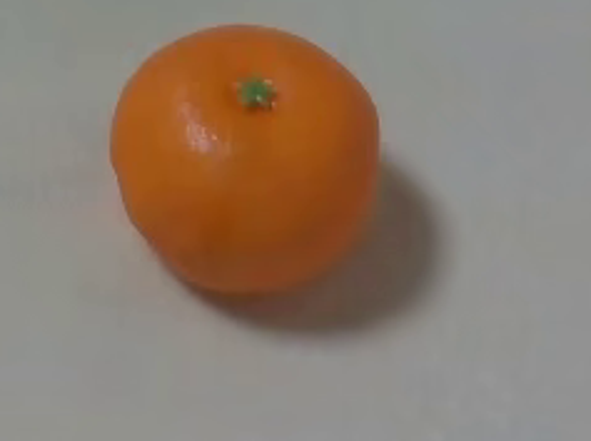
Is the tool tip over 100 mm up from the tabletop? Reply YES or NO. YES
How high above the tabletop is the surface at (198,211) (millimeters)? about 42 mm
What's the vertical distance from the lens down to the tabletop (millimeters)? about 378 mm
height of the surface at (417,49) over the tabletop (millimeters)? about 0 mm
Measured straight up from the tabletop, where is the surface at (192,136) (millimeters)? about 52 mm
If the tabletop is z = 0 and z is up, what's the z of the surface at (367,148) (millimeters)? about 48 mm
